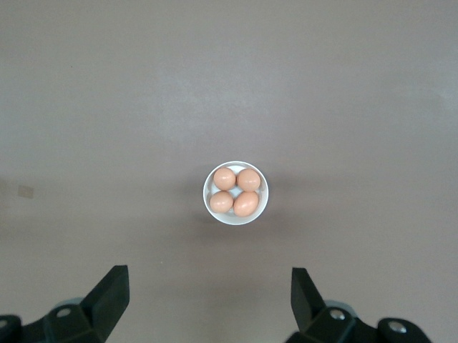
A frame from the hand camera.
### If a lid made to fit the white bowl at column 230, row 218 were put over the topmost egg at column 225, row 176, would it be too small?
no

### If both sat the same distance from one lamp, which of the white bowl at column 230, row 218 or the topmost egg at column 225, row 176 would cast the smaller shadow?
the topmost egg

